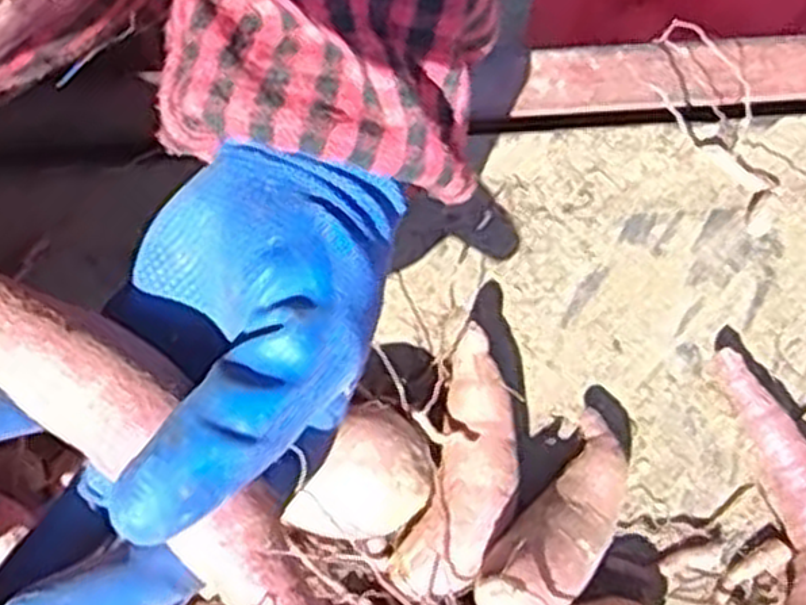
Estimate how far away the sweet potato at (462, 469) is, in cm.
40.7
